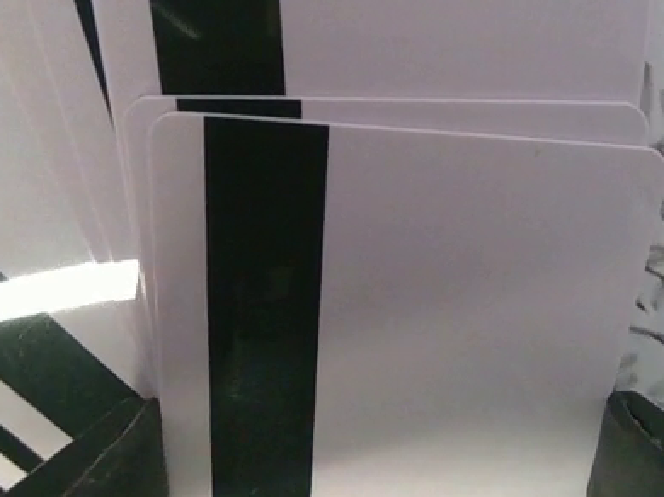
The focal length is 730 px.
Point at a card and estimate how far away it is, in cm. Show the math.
Location: (399, 268)
Endpoints: (160, 344), (615, 375)
Span in pixels = sqrt((615 - 160)^2 + (375 - 344)^2) = 456 px
Physical span ≈ 5.4 cm
Distance from the camera = focal length * physical span / span in pixels = 730 * 5.4 / 456 = 8.6 cm
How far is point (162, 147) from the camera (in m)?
0.075
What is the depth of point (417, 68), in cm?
7.3
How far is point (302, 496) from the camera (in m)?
0.094
